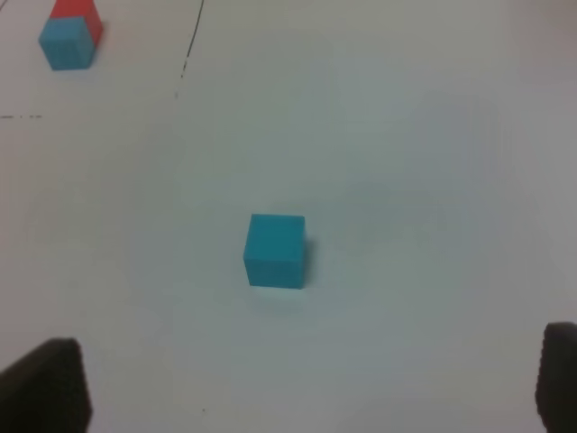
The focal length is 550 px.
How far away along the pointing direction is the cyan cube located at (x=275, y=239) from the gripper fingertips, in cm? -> 25.5 cm
